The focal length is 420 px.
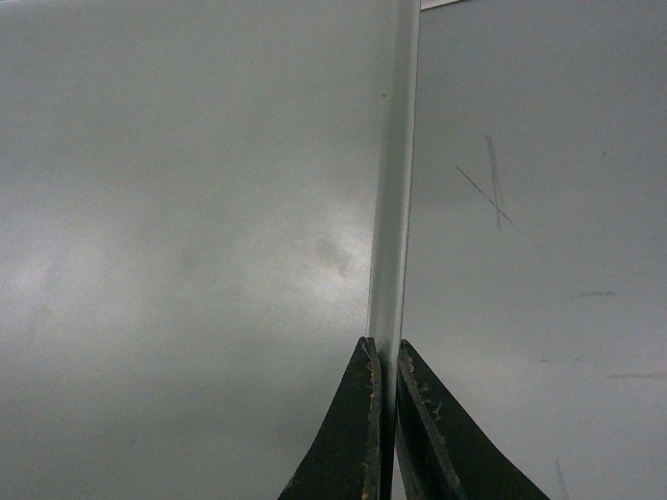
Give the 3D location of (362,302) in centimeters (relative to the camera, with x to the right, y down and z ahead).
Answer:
(0.5, 1.3, 11.7)

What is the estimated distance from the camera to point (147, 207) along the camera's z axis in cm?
13.2

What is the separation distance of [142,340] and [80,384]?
2.3cm

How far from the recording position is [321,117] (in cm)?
12.8

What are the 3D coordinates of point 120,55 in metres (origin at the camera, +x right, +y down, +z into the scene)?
(-0.088, -0.080, 0.163)

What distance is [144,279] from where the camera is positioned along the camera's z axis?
12.4cm

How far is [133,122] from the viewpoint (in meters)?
0.145

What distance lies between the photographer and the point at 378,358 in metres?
0.095

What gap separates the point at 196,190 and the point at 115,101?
2.04 inches

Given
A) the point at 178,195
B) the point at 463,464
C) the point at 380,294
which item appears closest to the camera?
the point at 463,464

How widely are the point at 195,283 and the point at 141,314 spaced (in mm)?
18

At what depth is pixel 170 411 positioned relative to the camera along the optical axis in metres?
0.111

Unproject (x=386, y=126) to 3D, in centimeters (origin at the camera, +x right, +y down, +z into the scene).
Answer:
(1.3, -3.9, 12.5)

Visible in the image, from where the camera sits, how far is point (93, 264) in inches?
5.17

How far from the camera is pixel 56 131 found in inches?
5.97

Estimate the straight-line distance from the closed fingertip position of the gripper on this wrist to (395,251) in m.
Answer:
0.025

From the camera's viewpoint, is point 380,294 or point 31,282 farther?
point 31,282

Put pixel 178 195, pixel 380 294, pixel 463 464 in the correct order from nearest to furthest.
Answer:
pixel 463 464
pixel 380 294
pixel 178 195

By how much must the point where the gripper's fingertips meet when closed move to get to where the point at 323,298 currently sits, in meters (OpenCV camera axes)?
(-0.014, -0.012, 0.014)

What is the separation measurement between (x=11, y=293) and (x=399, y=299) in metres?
0.131

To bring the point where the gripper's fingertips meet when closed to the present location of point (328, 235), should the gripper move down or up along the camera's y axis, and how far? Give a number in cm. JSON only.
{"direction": "up", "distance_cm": 2.9}

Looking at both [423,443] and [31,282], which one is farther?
[31,282]

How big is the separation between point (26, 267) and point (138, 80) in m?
0.078

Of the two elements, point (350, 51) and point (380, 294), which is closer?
point (380, 294)

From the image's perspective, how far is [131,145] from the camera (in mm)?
141

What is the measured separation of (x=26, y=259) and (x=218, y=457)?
101mm

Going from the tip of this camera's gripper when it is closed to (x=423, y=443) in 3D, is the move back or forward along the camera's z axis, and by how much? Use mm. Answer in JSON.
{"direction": "back", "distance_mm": 30}
